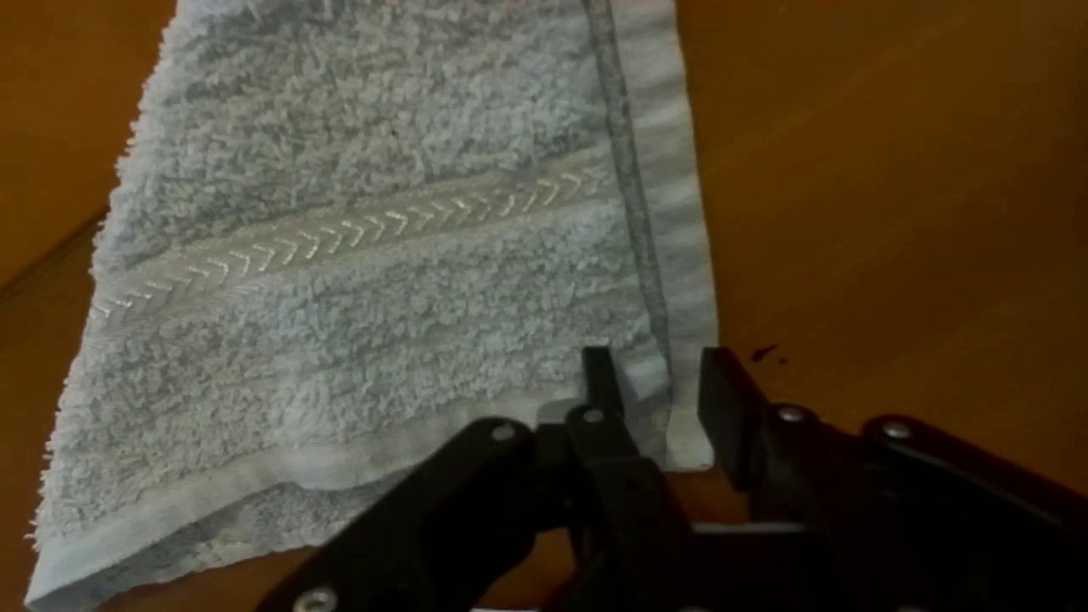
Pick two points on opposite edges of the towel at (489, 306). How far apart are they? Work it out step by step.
True span ≈ 16.6 cm
Opposite edges: (91, 306), (714, 306)
Apparent span = 714 - 91 = 623 px
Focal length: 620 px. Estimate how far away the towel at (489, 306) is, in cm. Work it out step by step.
Depth = focal length × true span / apparent span = 620 × 16.6 / 623 = 16.5 cm
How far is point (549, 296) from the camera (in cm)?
17.0
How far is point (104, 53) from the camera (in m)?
0.15
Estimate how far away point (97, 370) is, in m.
0.17
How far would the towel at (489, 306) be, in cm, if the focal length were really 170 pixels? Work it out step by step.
Depth = focal length × true span / apparent span = 170 × 16.6 / 623 = 4.5 cm
